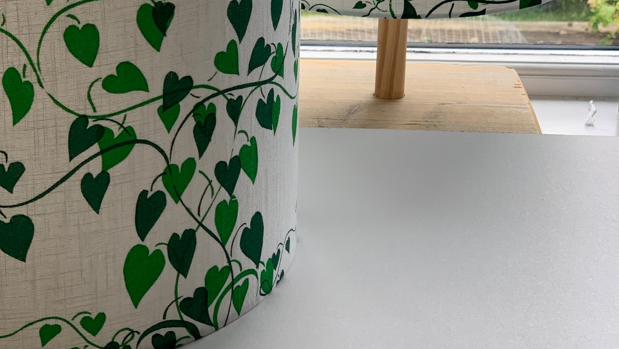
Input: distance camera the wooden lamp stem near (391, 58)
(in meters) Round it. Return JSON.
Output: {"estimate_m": 1.2}
